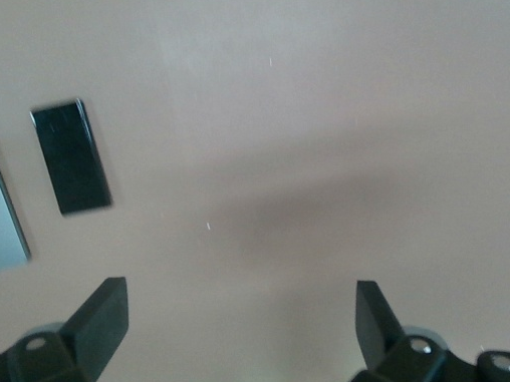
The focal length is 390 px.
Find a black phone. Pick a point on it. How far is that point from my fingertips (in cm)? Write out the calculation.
Where the fingertips would meet: pixel (246, 289), depth ≈ 16.4 cm
Black phone: pixel (69, 148), depth ≈ 54.1 cm
Ahead = object depth - fingertip depth = 54.1 - 16.4 = 37.7 cm
Right of the fingertips ≈ -27.2 cm
Down from the fingertips ≈ -5.8 cm
Distance = √(ahead² + right² + down²) = √(37.7² + (-27.2)² + (-5.8)²) = 46.8 cm
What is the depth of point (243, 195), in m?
0.558
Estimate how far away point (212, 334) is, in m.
0.594
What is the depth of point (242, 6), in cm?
51.5
